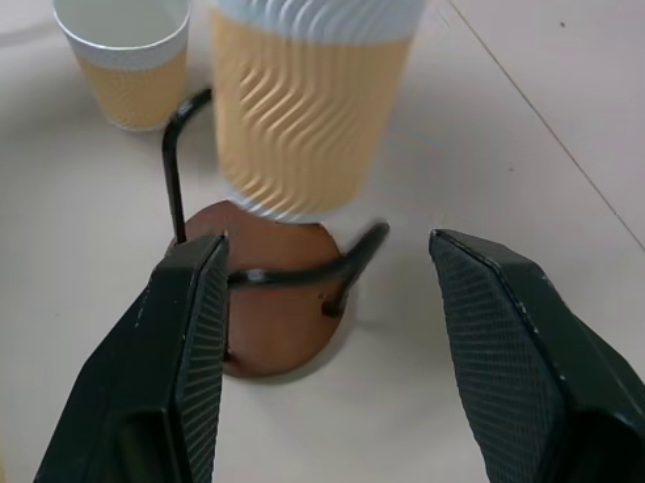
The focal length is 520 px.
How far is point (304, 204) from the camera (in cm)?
18.2
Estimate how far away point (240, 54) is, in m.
0.152
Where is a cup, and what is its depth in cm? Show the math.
Position in the image: (122, 7)
Opposite edges: (80, 67), (189, 12)
Span in the image = √((189 − 80)² + (67 − 12)²) = 122 px
Real span ≈ 6.7 cm
Depth = focal length × real span ÷ span in the image = 520 × 6.7 ÷ 122 = 28.6 cm
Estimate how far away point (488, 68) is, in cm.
40.2
